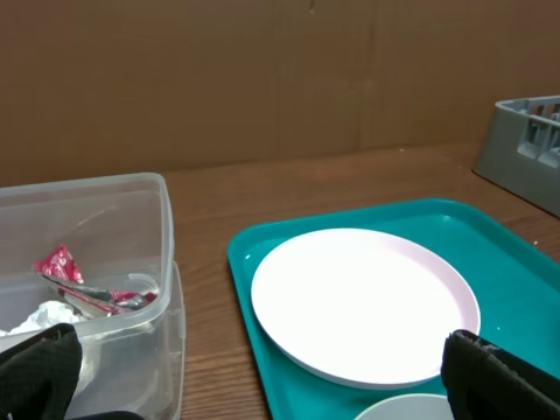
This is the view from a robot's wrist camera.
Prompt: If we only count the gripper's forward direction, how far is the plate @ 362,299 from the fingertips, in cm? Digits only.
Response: 19.9

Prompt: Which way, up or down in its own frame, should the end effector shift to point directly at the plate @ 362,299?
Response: down

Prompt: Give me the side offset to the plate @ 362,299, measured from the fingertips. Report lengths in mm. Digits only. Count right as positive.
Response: 89

